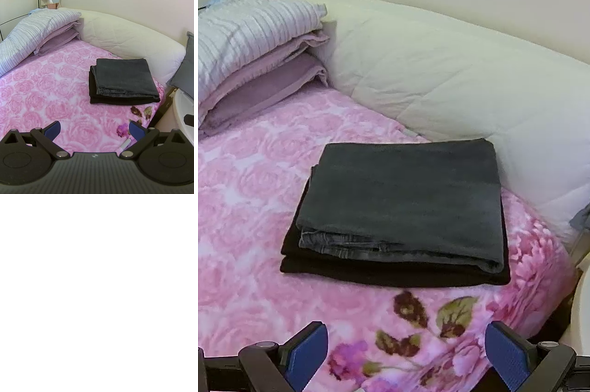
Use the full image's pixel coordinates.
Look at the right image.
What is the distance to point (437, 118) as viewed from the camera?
0.755m

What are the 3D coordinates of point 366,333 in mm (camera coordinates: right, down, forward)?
(-36, 178, 417)

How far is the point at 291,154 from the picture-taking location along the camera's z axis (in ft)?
2.578

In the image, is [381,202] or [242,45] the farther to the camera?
[242,45]

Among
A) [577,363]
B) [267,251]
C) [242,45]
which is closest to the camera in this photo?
[577,363]

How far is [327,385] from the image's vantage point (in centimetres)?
34.3

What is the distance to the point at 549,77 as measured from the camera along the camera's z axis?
1.891ft

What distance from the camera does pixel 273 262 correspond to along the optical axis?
53.8 cm

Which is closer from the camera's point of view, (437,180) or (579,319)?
(579,319)

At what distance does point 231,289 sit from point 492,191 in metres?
0.469

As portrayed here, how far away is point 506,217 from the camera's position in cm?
57.6

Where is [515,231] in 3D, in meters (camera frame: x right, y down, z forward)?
(0.207, 0.056, 0.552)

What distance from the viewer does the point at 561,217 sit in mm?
591

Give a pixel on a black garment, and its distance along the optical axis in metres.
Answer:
(395, 273), 0.473 metres

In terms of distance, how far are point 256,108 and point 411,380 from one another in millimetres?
867

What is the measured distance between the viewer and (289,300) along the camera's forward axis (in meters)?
0.474

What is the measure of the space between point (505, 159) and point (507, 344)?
583 millimetres

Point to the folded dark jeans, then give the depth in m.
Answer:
(404, 206), 0.518 m

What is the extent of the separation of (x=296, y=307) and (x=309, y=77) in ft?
2.596
